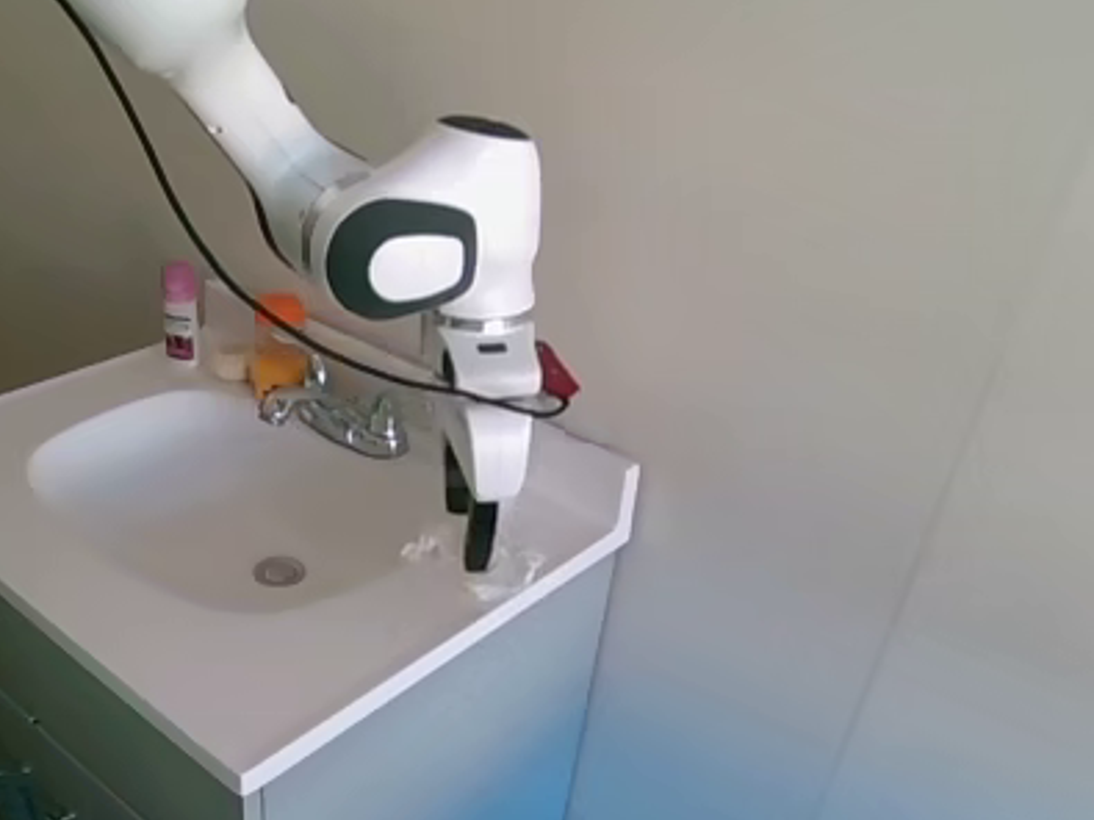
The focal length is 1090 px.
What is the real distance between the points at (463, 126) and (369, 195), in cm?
8.3
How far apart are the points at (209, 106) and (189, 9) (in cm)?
13.9
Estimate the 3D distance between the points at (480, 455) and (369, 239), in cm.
17.4
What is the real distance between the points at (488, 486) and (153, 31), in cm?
37.1
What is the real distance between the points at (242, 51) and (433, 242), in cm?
18.0
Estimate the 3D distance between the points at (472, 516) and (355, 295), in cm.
21.4
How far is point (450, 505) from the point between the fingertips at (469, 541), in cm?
4.4
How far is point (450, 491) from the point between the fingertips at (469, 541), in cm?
5.0
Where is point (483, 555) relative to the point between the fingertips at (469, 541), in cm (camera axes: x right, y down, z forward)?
0.8, 1.3, -5.1
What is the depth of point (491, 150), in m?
0.734
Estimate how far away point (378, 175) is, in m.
0.736
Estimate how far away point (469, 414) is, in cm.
78.6
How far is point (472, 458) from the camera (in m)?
0.796
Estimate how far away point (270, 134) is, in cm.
77.5
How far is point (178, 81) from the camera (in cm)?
70.4
